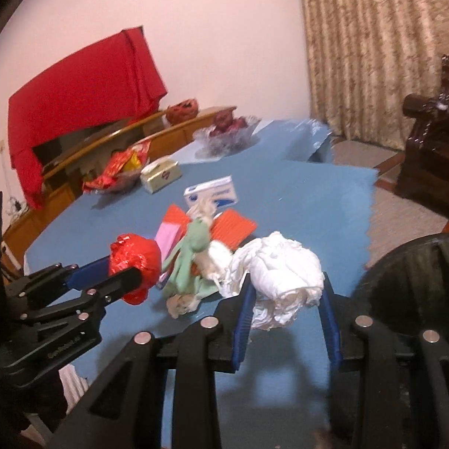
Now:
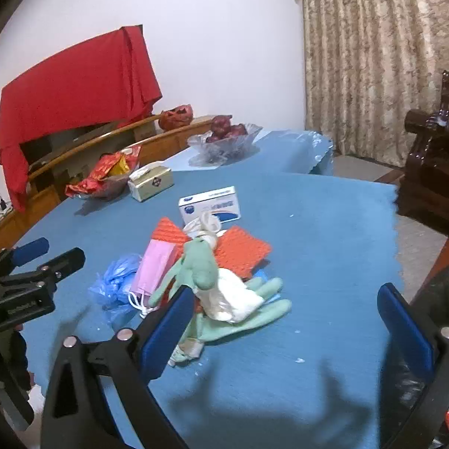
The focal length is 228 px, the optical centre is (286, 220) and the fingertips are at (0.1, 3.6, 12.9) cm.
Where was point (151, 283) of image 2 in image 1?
[162, 255]
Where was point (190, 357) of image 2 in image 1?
[189, 310]
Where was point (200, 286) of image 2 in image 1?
[196, 254]
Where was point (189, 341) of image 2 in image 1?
[189, 296]
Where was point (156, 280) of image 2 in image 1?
[166, 253]
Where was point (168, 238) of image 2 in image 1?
[175, 221]
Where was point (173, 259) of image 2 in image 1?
[179, 236]
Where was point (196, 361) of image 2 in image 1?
[194, 314]
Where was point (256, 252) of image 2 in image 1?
[244, 229]
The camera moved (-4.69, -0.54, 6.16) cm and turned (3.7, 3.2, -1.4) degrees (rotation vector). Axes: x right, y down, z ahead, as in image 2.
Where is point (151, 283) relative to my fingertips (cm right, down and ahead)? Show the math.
Same point in image 1: (162, 255)
Lens distortion: too large to triangulate
Depth by eye: about 21.8 cm
Right of the camera: about -15.2 cm
Down from the camera: about 7.2 cm
Offset = (right, down, depth) - fingertips = (-15.2, 7.2, 21.8) - (0.1, 3.6, 12.9) = (-15.3, 3.6, 8.9) cm
Between the fingers? no
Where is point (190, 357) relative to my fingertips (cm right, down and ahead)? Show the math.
Same point in image 1: (189, 310)
Lens distortion: too large to triangulate
Depth by eye: about 17.6 cm
Right of the camera: about -9.2 cm
Down from the camera: about 13.1 cm
Offset = (right, down, depth) - fingertips = (-9.2, 13.1, 17.6) - (0.1, 3.6, 12.9) = (-9.3, 9.5, 4.7) cm
Between the fingers? no
